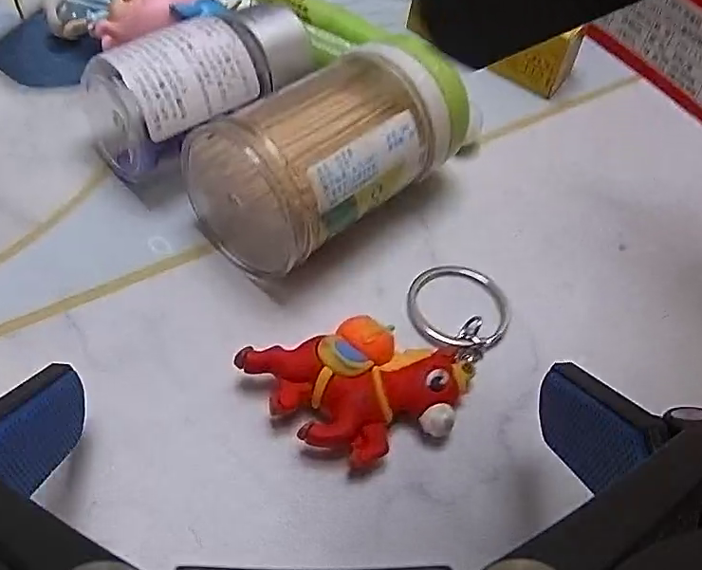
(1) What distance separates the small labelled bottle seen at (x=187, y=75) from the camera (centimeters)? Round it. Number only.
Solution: 19
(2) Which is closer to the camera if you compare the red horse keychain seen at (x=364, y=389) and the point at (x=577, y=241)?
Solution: red horse keychain seen at (x=364, y=389)
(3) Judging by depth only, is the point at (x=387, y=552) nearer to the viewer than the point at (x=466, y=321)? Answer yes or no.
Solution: Yes.
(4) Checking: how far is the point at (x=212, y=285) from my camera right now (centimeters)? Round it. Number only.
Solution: 20
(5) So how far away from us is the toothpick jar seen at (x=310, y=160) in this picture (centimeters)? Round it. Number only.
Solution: 18
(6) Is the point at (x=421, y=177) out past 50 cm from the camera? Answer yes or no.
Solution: No.
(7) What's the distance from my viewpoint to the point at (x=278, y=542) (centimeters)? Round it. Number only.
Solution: 15
